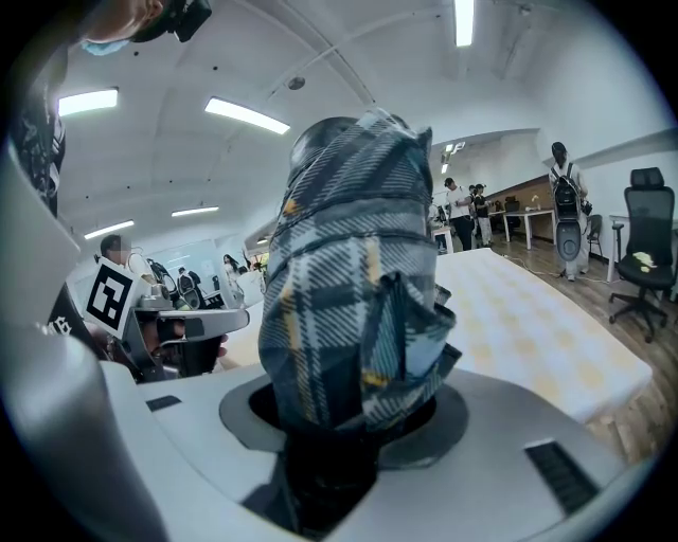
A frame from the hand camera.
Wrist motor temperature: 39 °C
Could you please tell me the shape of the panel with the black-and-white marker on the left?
Flat and square

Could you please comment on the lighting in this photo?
The room is brightly lit by white ceiling lights.

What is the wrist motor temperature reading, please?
The wrist motor temperature is 39 °C.

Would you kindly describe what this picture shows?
A fisheye view shows a bundle of folded plaid fabric held upright close to the camera, with a cloth-covered table, office chairs and several people in a bright white room behind it.

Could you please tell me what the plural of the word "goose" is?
Geese

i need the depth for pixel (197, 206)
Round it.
3.1 meters

